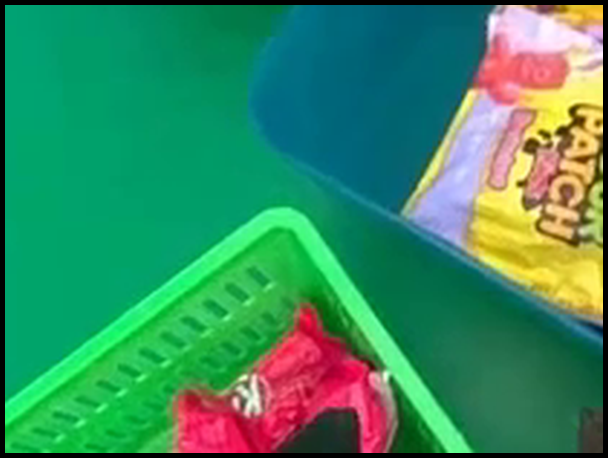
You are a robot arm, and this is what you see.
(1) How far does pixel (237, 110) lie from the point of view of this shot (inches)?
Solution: Approximately 12.0 inches.
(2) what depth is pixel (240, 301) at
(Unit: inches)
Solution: Approximately 9.7 inches.
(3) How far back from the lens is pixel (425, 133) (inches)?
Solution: Approximately 11.2 inches.
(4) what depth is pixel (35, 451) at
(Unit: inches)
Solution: Approximately 9.9 inches.
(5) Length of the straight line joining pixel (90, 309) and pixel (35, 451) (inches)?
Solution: Approximately 2.3 inches.
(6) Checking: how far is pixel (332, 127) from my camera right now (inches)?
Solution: Approximately 10.6 inches.
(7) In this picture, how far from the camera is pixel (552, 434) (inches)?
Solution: Approximately 10.1 inches.
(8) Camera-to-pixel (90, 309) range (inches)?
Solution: Approximately 11.8 inches.
